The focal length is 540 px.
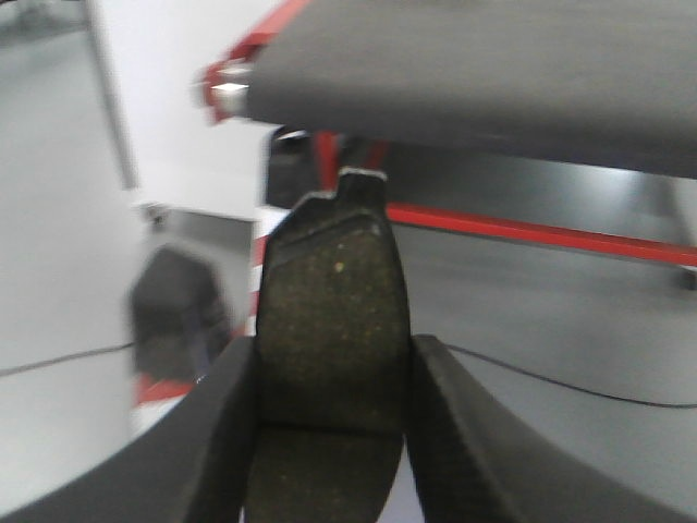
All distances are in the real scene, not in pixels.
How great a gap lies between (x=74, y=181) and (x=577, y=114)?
186.3 centimetres

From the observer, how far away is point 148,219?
1840 mm

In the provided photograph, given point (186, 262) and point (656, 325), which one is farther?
point (656, 325)

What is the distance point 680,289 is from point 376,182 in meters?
1.810

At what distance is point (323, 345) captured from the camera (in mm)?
116

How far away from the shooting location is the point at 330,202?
0.399 feet

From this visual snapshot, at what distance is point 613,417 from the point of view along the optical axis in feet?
4.255

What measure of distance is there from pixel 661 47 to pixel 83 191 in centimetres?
185.3

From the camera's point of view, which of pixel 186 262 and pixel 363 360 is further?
pixel 186 262

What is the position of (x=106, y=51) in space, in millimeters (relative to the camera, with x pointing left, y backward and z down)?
(609, -1444, -499)

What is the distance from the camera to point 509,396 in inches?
52.55

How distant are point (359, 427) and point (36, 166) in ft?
7.750

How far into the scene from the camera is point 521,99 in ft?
2.481

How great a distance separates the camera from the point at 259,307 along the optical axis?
0.118 metres

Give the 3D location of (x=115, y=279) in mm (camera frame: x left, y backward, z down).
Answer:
(664, -1642, 125)

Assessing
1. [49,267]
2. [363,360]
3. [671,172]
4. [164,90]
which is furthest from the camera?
[49,267]

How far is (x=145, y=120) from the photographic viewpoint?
1.563 metres

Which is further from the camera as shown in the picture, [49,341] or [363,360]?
[49,341]

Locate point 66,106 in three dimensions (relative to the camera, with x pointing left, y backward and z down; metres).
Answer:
(1.245, -2.520, -0.617)

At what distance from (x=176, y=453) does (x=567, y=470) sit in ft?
0.178

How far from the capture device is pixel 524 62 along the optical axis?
821 mm

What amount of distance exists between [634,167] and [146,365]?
2.361 ft

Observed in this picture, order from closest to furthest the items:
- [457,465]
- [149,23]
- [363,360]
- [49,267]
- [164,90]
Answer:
[457,465]
[363,360]
[149,23]
[164,90]
[49,267]
